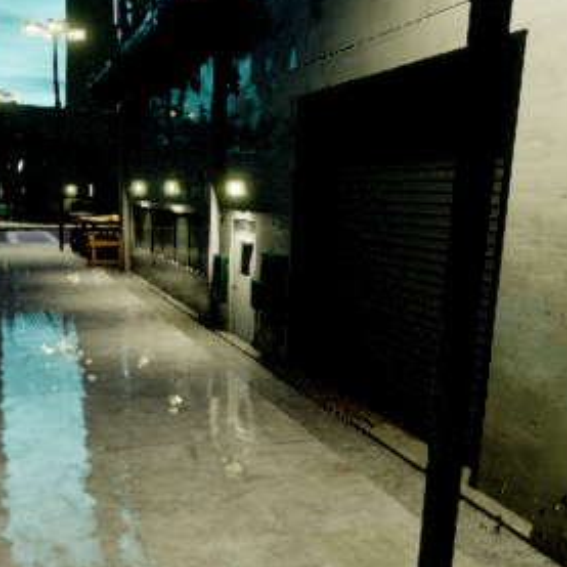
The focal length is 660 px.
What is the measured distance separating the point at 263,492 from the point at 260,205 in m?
7.03

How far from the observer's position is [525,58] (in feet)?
20.7

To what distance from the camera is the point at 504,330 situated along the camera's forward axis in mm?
6511

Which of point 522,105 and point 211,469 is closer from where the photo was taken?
point 522,105

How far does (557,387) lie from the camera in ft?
18.4

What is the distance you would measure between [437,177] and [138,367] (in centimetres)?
585

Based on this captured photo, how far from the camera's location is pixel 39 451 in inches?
284

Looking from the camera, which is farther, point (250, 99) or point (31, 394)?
point (250, 99)

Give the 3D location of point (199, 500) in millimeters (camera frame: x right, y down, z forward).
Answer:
(-816, 2123, 6166)

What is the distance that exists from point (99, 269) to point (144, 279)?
9.58ft

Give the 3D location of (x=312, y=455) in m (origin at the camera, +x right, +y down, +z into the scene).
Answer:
(0.33, 2.01, 7.41)

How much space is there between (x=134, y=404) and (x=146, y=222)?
14.4 m

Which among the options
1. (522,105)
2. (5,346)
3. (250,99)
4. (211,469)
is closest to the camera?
(522,105)

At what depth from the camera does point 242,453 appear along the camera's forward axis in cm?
739

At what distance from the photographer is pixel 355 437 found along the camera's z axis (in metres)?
8.47

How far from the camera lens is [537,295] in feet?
20.1

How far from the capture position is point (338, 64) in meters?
9.64

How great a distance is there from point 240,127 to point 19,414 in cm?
742

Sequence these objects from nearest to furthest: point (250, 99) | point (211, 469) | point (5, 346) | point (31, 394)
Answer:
point (211, 469), point (31, 394), point (5, 346), point (250, 99)

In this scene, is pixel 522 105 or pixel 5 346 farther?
pixel 5 346

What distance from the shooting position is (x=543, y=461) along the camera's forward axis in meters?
5.74

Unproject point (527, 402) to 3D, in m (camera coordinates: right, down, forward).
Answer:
(2.32, 1.16, 6.22)

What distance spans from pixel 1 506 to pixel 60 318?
9.48 metres
